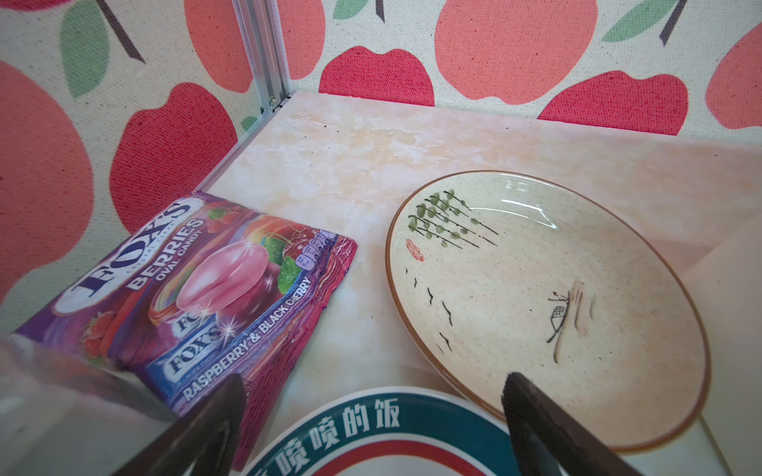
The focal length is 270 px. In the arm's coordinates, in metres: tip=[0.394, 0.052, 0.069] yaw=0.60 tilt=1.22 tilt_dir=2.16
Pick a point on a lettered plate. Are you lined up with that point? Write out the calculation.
Lettered plate: pixel (390, 430)
Spot straight below the gripper: (373, 411)
Gap right in the picture ≈ 0.008 m
Gap up in the picture ≈ -0.006 m
Picture right, in the arm's axes = (cos(yaw), sin(yaw)) = (cos(0.60), sin(0.60)) = (0.825, 0.565)
Picture up, in the arm's axes = (-sin(yaw), cos(yaw)) = (-0.565, 0.825)
Move = gap right × picture right + gap up × picture up = 0.008 × (0.825, 0.565) + (-0.006) × (-0.565, 0.825) = (0.010, 0.000) m
New position = tip + move = (0.394, 0.052) + (0.010, 0.000) = (0.404, 0.052) m
Distance to move = √(0.010² + 0.000²) = 0.010 m
Lined up (within 0.02 m)? 0.010 < 0.02, so yes
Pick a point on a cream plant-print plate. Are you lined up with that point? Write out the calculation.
Cream plant-print plate: pixel (533, 288)
Spot straight below the gripper: (373, 411)
Gap right in the picture ≈ 0.108 m
Gap up in the picture ≈ 0.070 m
Picture right, in the arm's axes = (cos(yaw), sin(yaw)) = (cos(0.60), sin(0.60)) = (0.825, 0.565)
Picture up, in the arm's axes = (-sin(yaw), cos(yaw)) = (-0.565, 0.825)
Move = gap right × picture right + gap up × picture up = 0.108 × (0.825, 0.565) + 0.070 × (-0.565, 0.825) = (0.050, 0.119) m
New position = tip + move = (0.394, 0.052) + (0.050, 0.119) = (0.444, 0.171) m
Distance to move = √(0.050² + 0.119²) = 0.129 m
Lined up (within 0.02 m)? 0.129 ≥ 0.02, so no
